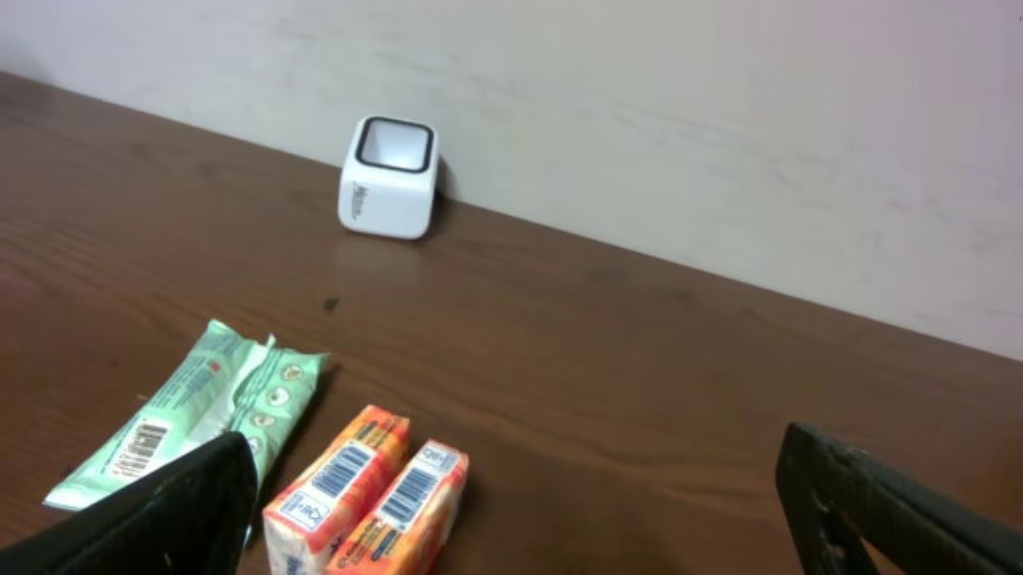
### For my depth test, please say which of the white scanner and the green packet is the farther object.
Probably the white scanner.

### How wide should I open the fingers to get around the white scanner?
Approximately 86 mm.

